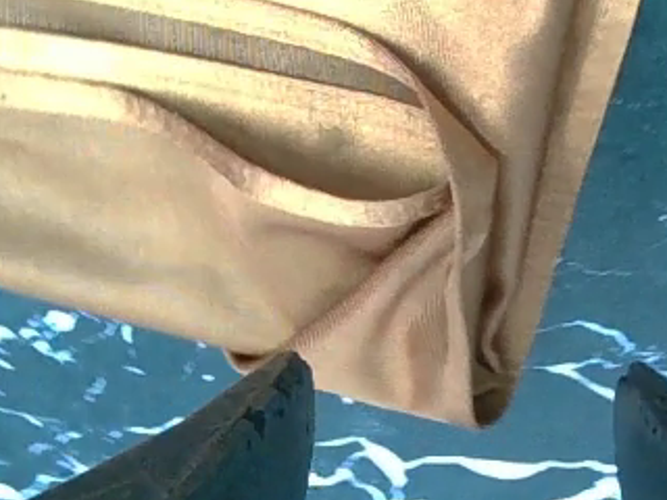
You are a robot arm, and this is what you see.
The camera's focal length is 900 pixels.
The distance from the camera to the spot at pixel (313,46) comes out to 19.5 centimetres.
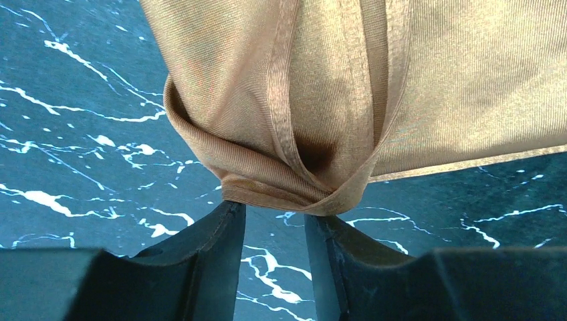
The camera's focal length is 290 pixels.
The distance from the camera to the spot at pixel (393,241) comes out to 16.0 centimetres.
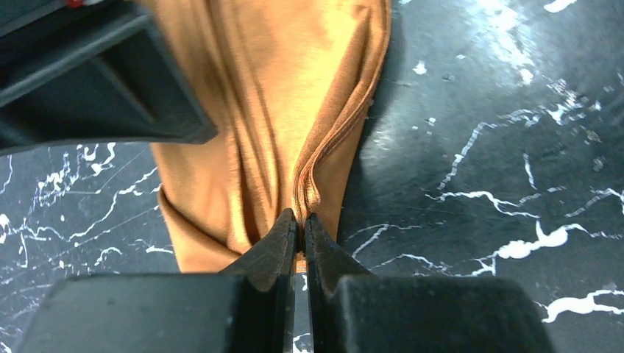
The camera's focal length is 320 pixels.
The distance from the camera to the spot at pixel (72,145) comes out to 26.0 centimetres.
